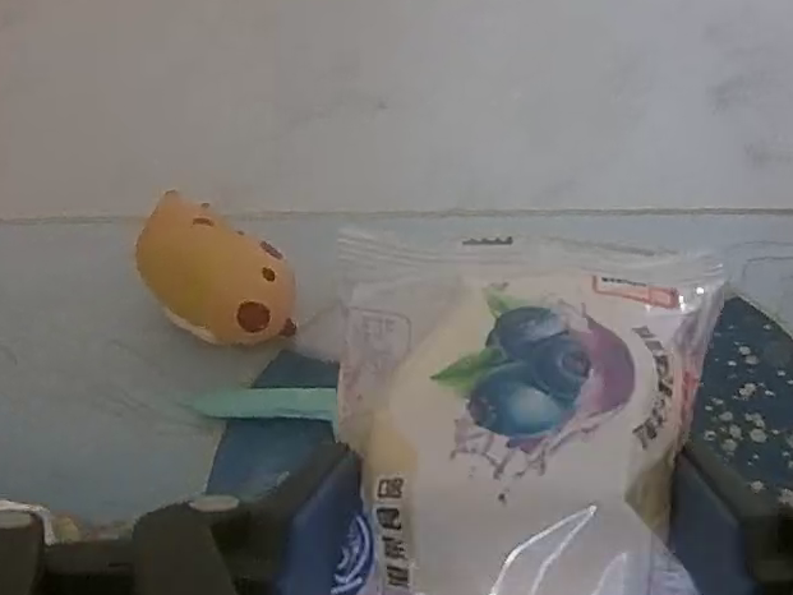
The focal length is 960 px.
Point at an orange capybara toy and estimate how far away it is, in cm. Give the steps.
Location: (224, 286)
Endpoints: (187, 329), (246, 233)
Span in pixels = sqrt((246 - 187)**2 + (329 - 233)**2) = 113 px
True span ~ 4.7 cm
Depth = focal length * true span / span in pixels = 960 * 4.7 / 113 = 39.9 cm
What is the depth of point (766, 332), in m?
0.38
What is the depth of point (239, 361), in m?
0.39
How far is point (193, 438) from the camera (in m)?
0.36
